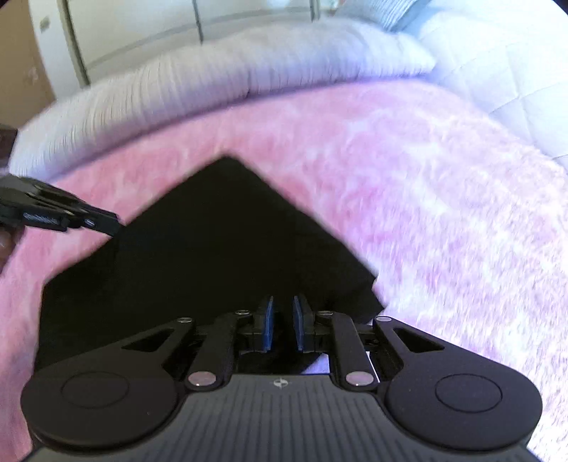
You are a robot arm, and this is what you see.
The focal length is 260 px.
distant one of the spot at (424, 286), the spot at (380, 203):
spot at (380, 203)
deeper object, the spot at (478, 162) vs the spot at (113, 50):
spot at (113, 50)
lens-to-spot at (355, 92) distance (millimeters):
500
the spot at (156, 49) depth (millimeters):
1265
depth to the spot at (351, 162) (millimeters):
324
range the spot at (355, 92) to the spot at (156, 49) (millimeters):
1596
